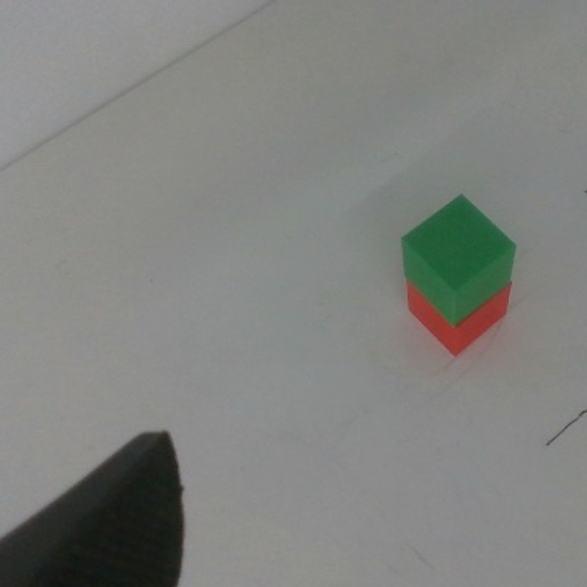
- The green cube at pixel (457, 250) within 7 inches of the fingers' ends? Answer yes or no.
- no
